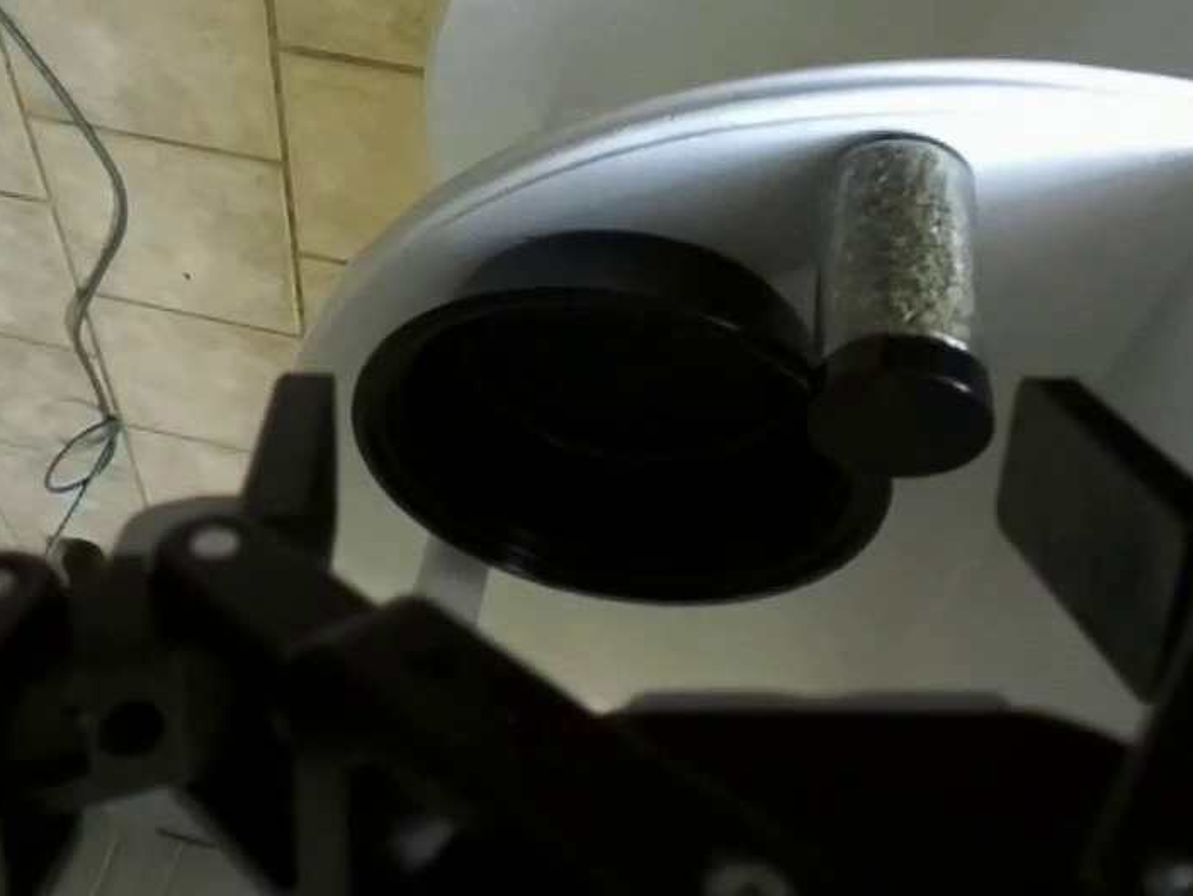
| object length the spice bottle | 97 mm |
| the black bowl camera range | 492 mm |
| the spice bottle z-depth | 324 mm |
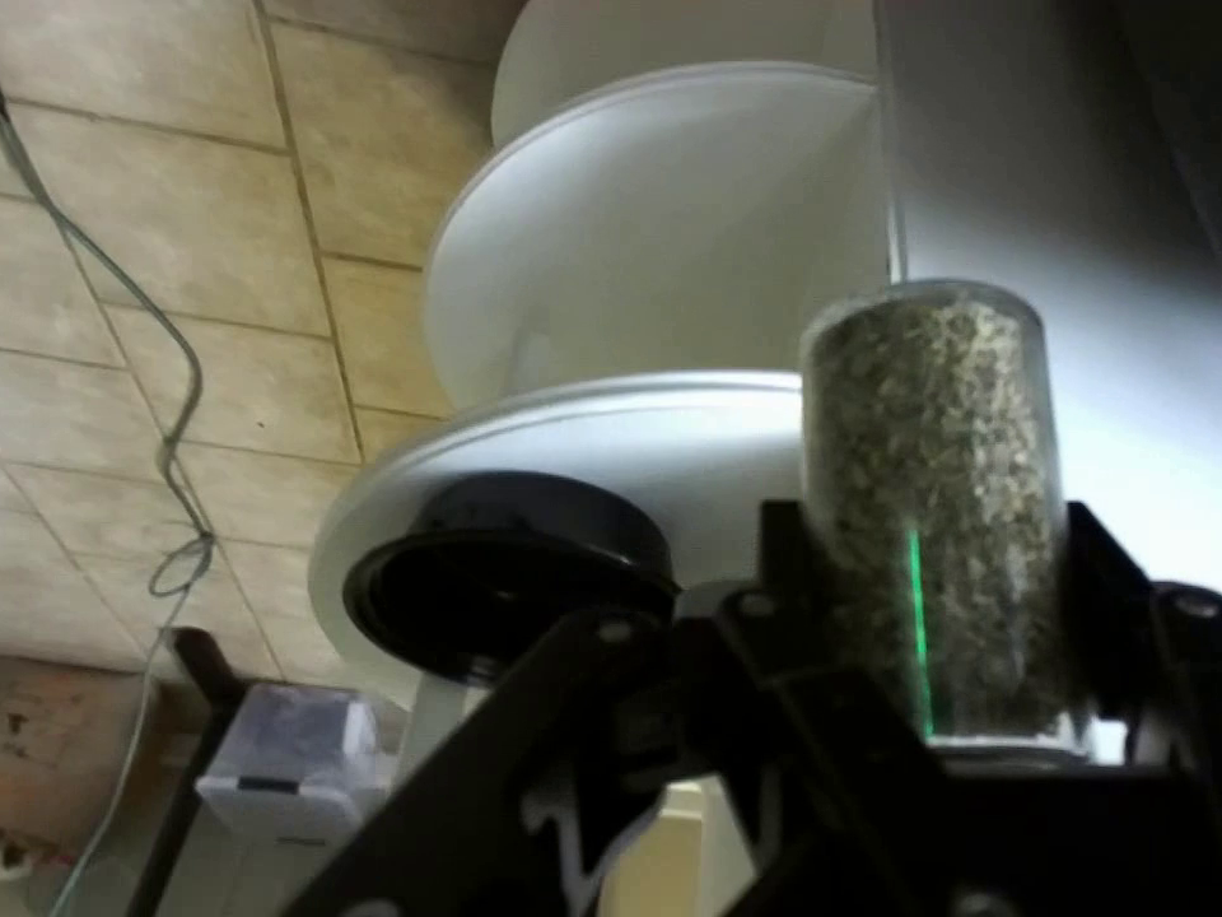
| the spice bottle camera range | 149 mm |
